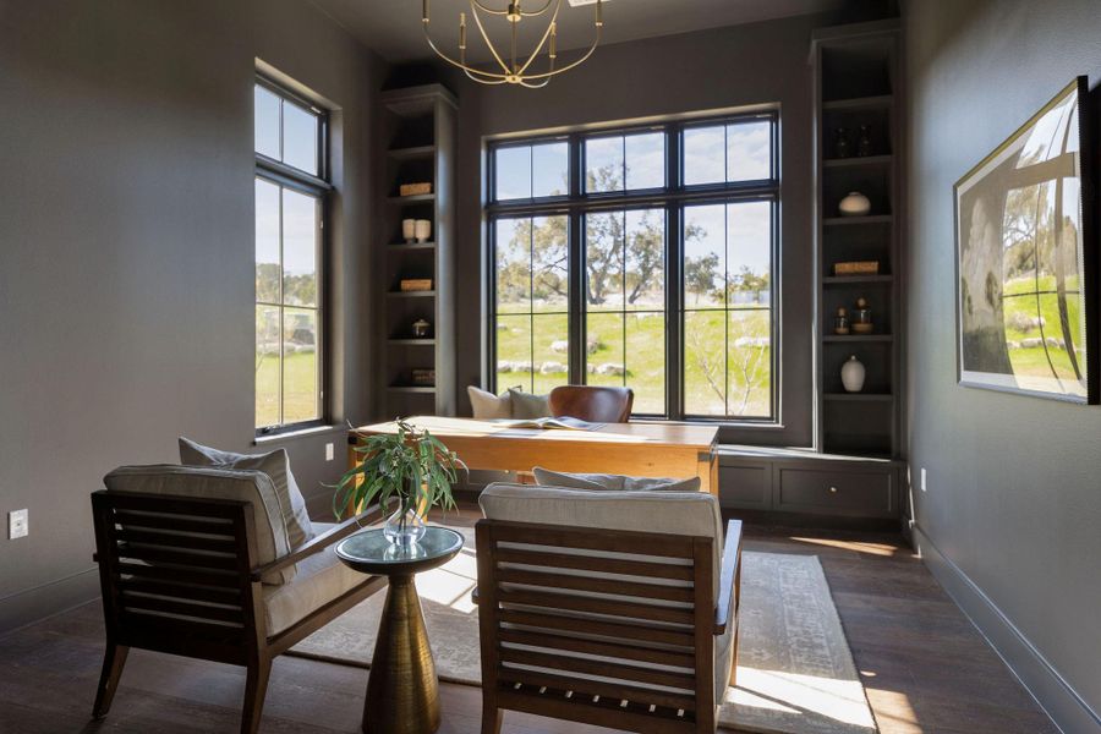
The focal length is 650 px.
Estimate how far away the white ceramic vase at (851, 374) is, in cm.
414.8
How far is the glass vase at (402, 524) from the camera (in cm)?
195.7
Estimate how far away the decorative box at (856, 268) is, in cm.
408.6
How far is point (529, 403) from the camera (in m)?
4.418
